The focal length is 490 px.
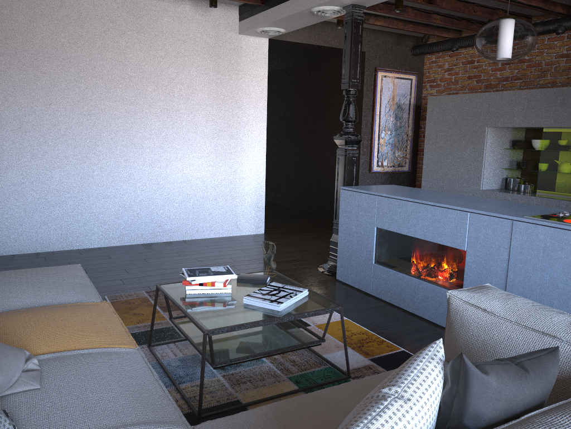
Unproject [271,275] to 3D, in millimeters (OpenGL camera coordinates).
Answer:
(-85, -356, -3072)

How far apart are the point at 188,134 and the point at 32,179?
5.59ft

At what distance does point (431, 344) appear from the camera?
1258mm

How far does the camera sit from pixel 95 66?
16.7 feet

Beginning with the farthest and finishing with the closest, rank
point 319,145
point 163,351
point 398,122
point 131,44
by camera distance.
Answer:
1. point 319,145
2. point 398,122
3. point 131,44
4. point 163,351

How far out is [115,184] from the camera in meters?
5.38

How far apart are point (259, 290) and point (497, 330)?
125 cm

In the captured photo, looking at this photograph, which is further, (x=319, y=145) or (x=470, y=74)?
(x=319, y=145)

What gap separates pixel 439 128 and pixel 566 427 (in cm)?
557

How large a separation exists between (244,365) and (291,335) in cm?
31

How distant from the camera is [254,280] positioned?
9.45 ft

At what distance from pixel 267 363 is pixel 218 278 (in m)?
0.55

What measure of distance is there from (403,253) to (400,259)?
6 centimetres

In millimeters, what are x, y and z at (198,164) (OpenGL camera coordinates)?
(-1027, 625, -5818)

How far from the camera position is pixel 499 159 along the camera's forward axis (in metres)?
5.84

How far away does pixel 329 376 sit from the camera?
2.63 m

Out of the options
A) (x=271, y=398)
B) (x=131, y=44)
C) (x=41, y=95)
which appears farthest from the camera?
(x=131, y=44)

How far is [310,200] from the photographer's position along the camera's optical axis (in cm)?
820

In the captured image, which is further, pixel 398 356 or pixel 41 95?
pixel 41 95

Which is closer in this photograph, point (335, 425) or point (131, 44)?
point (335, 425)

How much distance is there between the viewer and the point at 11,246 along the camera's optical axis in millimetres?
4974

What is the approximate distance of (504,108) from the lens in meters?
5.43

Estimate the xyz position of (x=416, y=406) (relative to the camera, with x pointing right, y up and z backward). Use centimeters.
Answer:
(29, -41, -108)
